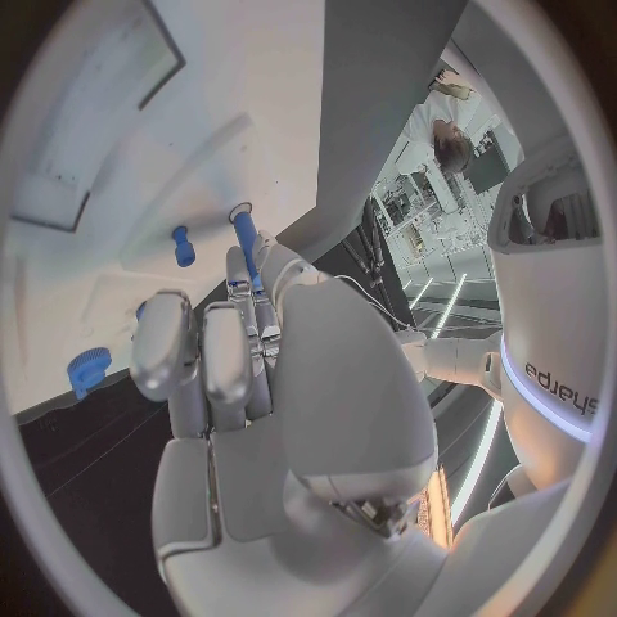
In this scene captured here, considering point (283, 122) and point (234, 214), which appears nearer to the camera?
point (283, 122)

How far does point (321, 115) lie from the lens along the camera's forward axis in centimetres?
9.5

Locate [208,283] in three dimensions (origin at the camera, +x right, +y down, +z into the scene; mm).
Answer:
(-123, -26, 207)

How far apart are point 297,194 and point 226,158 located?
0.341 ft

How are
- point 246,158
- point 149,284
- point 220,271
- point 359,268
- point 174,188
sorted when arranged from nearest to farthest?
point 174,188, point 246,158, point 149,284, point 220,271, point 359,268

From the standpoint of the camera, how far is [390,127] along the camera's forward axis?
0.484ft

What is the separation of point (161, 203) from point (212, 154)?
37mm

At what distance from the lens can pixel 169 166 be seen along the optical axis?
6.0 cm

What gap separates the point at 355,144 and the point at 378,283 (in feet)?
1.87

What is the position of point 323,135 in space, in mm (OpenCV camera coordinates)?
(17, -114, 116)

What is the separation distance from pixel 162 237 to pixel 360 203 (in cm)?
40.4

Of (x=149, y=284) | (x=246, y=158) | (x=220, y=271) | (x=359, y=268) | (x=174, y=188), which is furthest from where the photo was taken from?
(x=359, y=268)

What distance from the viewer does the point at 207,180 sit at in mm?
85

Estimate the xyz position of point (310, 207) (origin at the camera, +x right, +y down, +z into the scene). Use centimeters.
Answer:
(1.1, -11.1, 22.5)

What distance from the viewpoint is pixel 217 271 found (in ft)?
0.66

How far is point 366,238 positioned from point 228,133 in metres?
0.68

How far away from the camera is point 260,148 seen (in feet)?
0.30

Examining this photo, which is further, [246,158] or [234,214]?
[234,214]

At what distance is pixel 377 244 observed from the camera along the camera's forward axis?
24.19 inches

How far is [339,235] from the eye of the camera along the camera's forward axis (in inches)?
21.58

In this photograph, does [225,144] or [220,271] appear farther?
[220,271]

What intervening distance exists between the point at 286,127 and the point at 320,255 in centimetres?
53.8

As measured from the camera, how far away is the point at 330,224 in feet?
1.20
